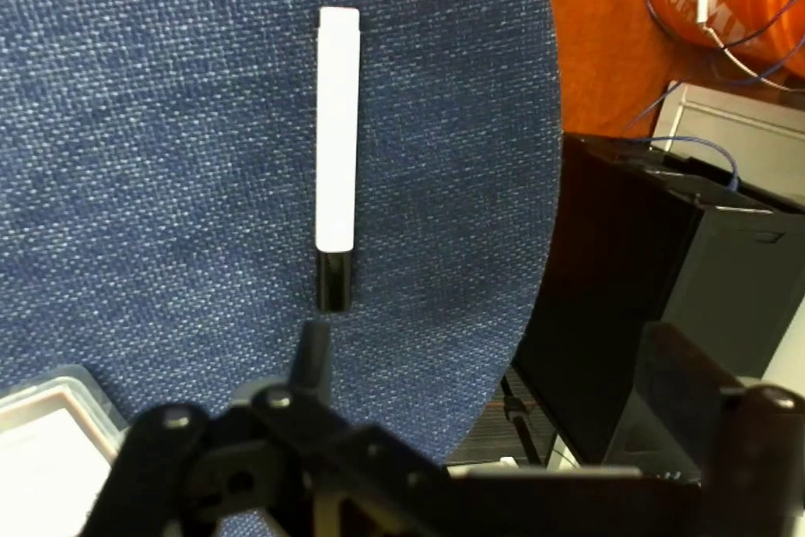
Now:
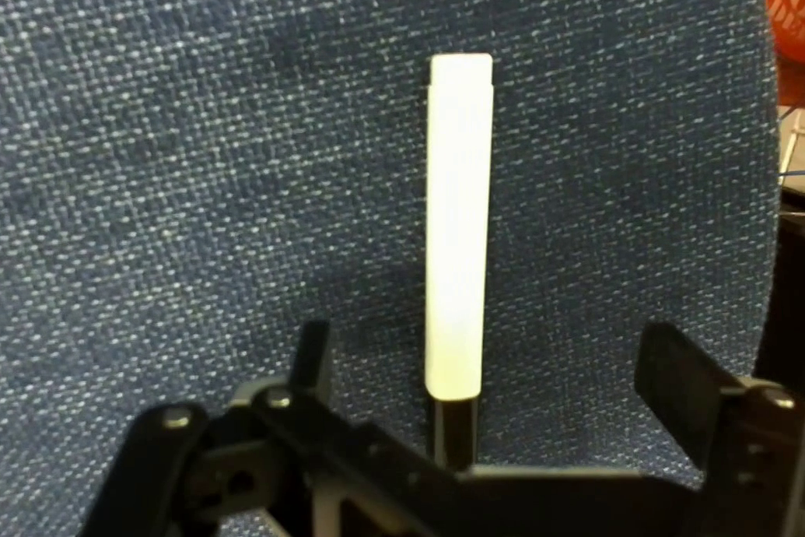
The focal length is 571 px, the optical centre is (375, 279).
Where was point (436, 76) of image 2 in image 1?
[323, 22]
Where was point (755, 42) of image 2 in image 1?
[540, 16]
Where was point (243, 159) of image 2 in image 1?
[189, 70]
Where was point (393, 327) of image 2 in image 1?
[294, 201]
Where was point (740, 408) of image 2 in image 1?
on the gripper
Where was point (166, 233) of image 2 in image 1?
[132, 120]
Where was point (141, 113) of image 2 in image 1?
[118, 31]
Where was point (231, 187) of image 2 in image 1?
[180, 89]
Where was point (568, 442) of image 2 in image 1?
[420, 296]
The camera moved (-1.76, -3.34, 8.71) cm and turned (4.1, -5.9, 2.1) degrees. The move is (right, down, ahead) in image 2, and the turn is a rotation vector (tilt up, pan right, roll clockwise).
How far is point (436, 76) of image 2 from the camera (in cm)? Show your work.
Match in image 1: (323, 22)
Lens distortion: small
Corrected for the turn = (323, 22) rotated by (-4.1, 5.9, -2.1) degrees = (374, 72)
Disparity in x = 374 - 436 = -62 px
Pixels from centre = 374 - 375 = -1 px
Depth = (focal length * move right - pixels from centre * move ahead) / disparity = (571 * (-1.76) - (-1) * 8.71) / (-62) = (-1004.96 - (-8.71)) / (-62) = -996.25 / (-62) = 16.1 cm
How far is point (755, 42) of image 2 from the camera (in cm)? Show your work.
Match in image 1: (540, 16)
Lens distortion: small
Corrected for the turn = (540, 16) rotated by (-4.1, 5.9, -2.1) degrees = (590, 49)
Disparity in x = 590 - 755 = -165 px
Pixels from centre = 590 - 375 = 215 px
Depth = (focal length * move right - pixels from centre * move ahead) / disparity = (571 * (-1.76) - 215 * 8.71) / (-165) = (-1004.96 - 1872.65) / (-165) = -2877.61 / (-165) = 17.4 cm
